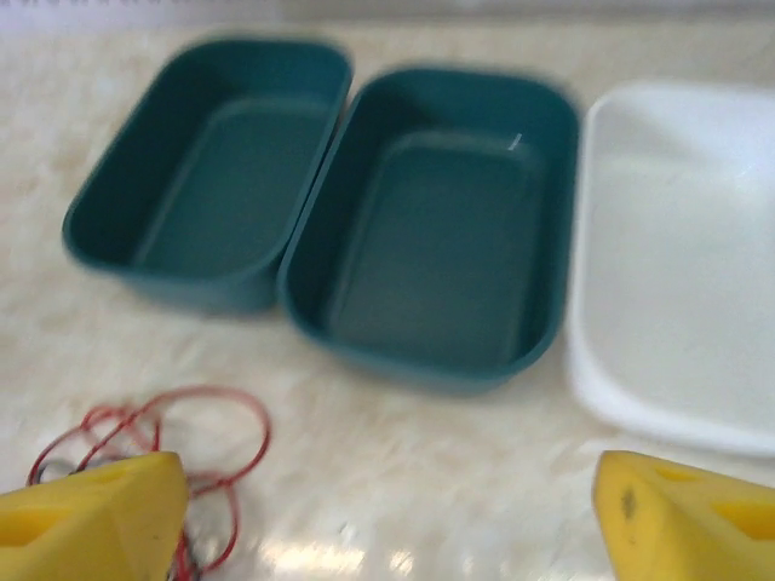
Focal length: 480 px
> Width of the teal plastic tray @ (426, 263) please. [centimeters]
~16 cm
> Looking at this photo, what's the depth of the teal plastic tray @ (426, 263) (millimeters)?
~351 mm
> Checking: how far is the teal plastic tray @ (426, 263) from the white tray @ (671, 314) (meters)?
~0.17 m
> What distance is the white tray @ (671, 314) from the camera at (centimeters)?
~32 cm
